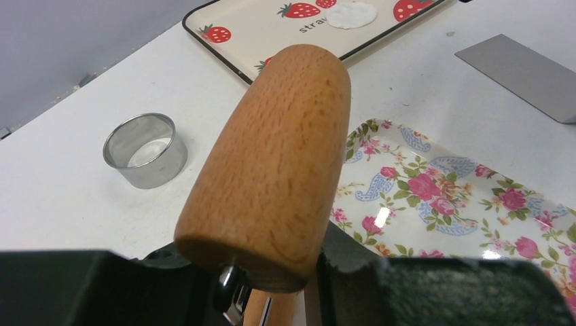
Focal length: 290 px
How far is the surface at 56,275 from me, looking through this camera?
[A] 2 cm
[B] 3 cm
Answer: B
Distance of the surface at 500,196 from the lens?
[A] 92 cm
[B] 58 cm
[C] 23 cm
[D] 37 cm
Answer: C
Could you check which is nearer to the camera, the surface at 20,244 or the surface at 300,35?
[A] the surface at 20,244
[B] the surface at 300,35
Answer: A
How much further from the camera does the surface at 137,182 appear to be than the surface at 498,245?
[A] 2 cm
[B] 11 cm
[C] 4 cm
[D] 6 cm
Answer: D
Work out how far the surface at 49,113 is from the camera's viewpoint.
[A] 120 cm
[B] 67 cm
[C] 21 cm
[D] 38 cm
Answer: D
